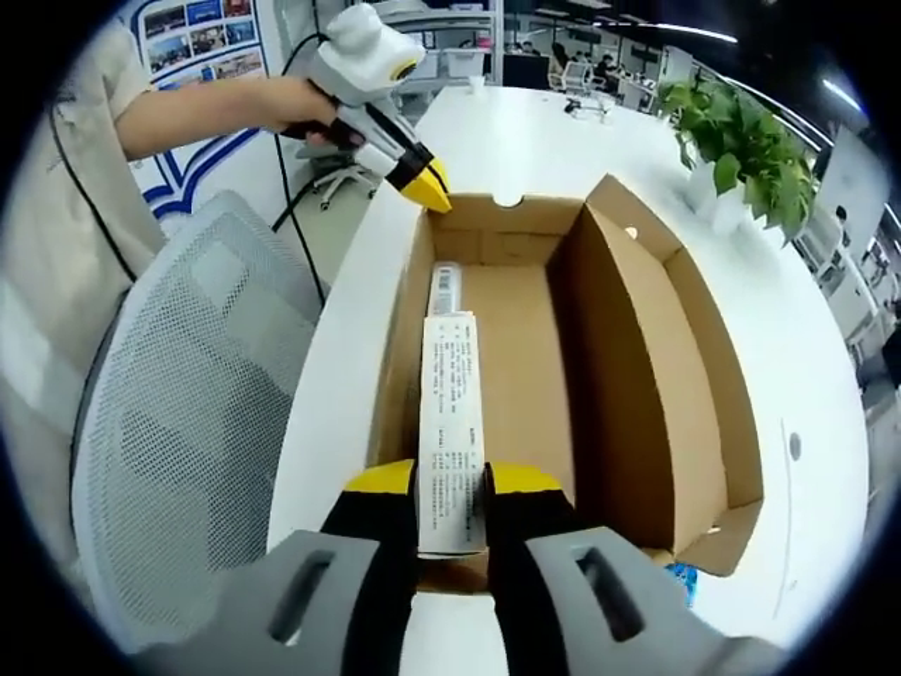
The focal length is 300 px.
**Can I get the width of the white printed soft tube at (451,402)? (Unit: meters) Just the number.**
0.026

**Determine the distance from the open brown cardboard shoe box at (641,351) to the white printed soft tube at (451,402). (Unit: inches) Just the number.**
4.9

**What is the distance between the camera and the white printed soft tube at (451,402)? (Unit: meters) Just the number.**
0.131

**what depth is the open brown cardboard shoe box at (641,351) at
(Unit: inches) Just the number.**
6.3

